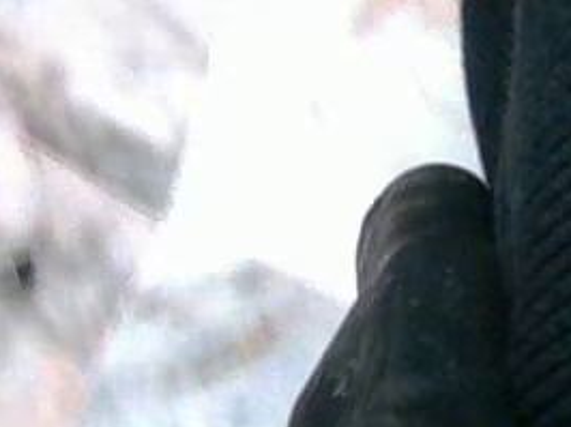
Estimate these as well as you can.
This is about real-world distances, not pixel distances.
distance between pixel (370, 26) and pixel (46, 273): 390mm
pixel (365, 84) depth from viewpoint: 842mm
camera range to pixel (282, 159): 838mm
pixel (46, 273) observed depth: 869mm
camera depth of pixel (353, 144): 820mm
pixel (370, 26) distance to camera: 868mm
lens-to-pixel (247, 204) distance: 830mm
camera range to pixel (147, 267): 838mm
